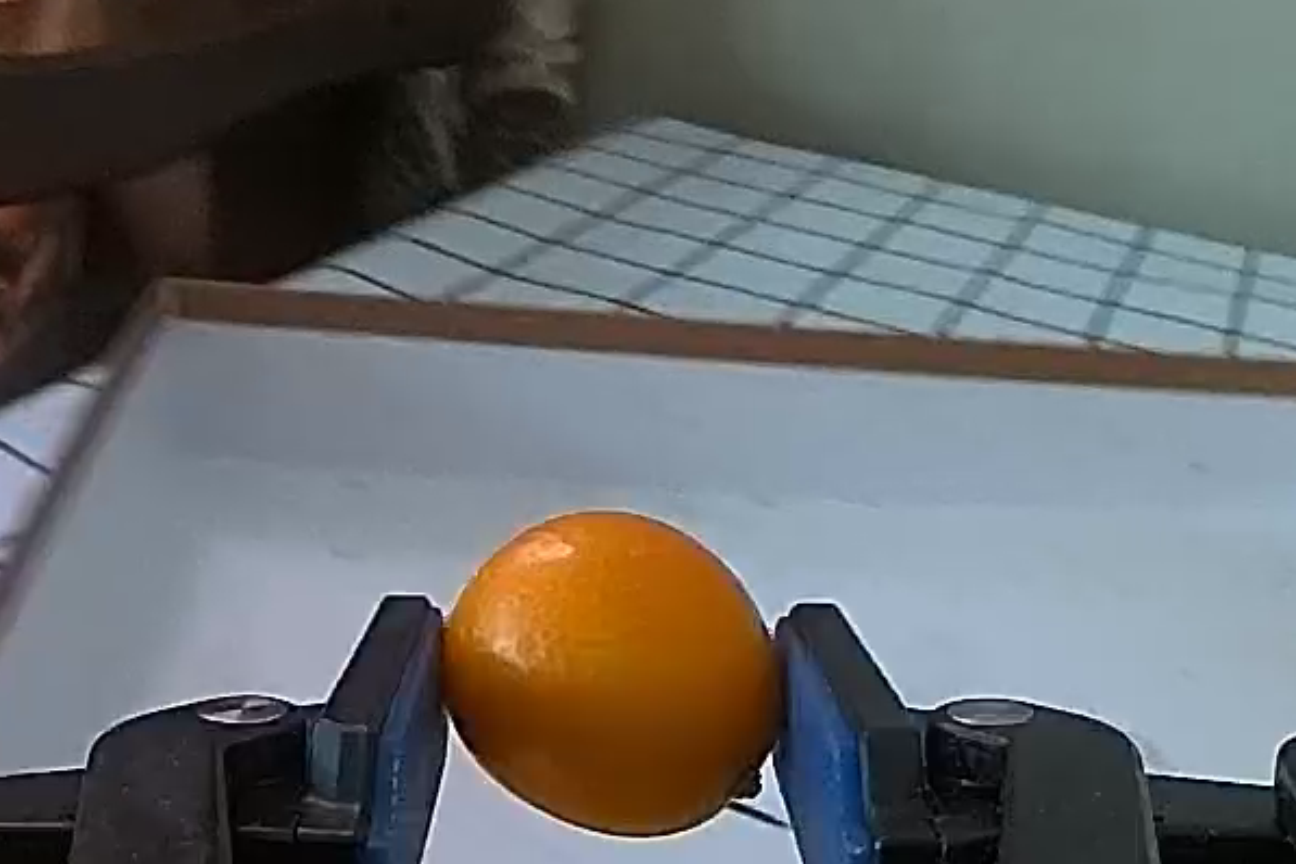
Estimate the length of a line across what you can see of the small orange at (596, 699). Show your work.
Physical span ~ 2.6 cm
Opposite edges: (529, 800), (699, 545)
Span in the image = sqrt((699 - 529)**2 + (800 - 545)**2) = 306 px
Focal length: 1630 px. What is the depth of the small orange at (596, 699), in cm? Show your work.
Depth = focal length * physical span / span in the image = 1630 * 2.6 / 306 = 13.8 cm
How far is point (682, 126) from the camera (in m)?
0.751
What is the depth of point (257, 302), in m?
0.384
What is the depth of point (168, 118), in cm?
53.2
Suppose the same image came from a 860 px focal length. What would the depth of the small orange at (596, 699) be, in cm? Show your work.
Depth = focal length * physical span / span in the image = 860 * 2.6 / 306 = 7.3 cm
